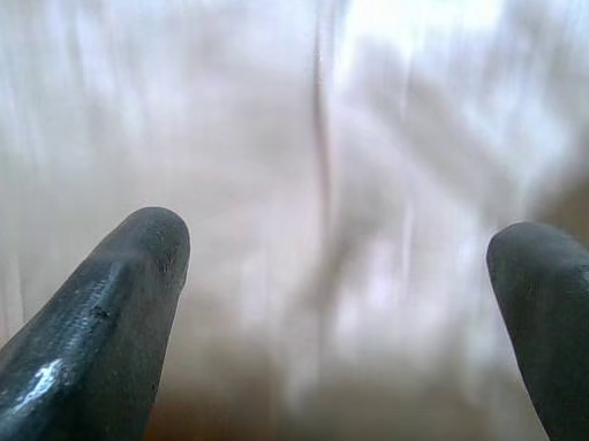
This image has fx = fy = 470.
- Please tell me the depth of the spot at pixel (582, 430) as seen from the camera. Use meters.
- 0.068 m
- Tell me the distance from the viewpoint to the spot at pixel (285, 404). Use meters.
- 0.299 m
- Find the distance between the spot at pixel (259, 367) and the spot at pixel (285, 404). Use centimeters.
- 3.2 cm
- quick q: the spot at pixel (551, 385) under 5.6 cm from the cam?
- no
